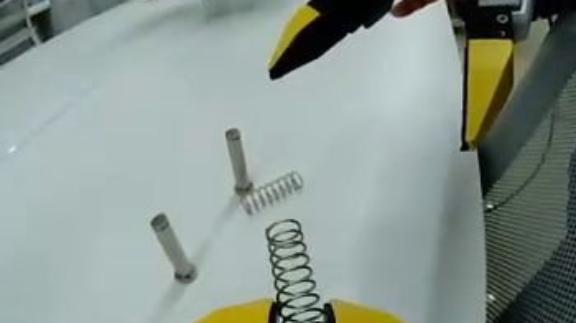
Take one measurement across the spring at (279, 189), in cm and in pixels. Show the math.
Actual size ≈ 5.4 cm
Edge pixels: (243, 204), (302, 180)
Apparent size = √((302 − 243)² + (204 − 180)²) = 64 px
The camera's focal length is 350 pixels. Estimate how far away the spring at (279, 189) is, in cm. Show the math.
Distance = focal length × actual size / apparent size = 350 × 5.4 / 64 = 29.5 cm
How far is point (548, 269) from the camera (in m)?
0.176
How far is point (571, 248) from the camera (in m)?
0.164
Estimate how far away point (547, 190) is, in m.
0.210
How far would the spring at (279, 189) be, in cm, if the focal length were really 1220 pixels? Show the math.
Distance = focal length × actual size / apparent size = 1220 × 5.4 / 64 = 102.9 cm
